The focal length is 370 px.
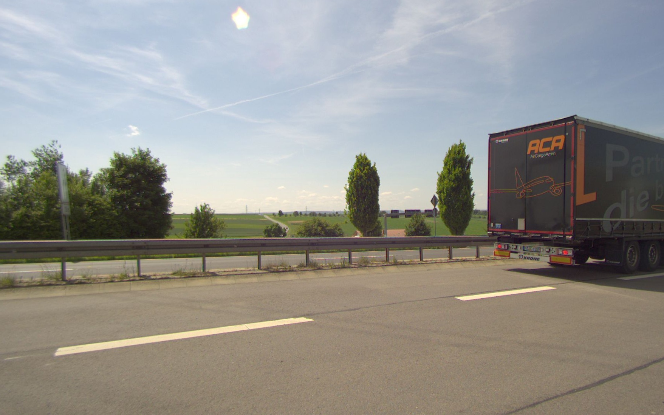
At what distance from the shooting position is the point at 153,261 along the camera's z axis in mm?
12698

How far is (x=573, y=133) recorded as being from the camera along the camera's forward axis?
30.0 ft

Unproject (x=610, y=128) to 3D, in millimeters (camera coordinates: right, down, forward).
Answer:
(7602, -2063, 10031)

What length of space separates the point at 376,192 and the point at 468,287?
926 inches

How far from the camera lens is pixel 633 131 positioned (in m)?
10.6

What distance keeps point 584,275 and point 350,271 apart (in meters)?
6.20

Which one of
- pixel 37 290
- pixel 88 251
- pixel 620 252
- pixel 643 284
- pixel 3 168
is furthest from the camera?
pixel 3 168

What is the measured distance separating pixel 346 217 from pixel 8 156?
3160cm

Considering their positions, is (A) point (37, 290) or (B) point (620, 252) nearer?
(A) point (37, 290)

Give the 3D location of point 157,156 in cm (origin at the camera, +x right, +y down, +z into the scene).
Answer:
(-1782, -498, 3860)

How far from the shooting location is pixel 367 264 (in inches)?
395

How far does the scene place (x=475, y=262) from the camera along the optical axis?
1179 cm

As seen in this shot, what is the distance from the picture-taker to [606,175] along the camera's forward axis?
9876mm

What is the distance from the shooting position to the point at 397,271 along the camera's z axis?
31.8 ft

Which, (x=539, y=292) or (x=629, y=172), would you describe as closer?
(x=539, y=292)

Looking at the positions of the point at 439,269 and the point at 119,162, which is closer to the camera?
the point at 439,269

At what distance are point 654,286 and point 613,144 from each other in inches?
154

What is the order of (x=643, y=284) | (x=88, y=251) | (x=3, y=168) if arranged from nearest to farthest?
1. (x=88, y=251)
2. (x=643, y=284)
3. (x=3, y=168)

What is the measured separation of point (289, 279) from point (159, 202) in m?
33.0

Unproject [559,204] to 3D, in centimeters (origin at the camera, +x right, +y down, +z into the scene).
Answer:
(555, -7, 896)

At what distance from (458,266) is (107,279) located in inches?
352

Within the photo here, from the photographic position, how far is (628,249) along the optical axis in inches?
426

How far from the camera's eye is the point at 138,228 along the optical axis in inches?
1375
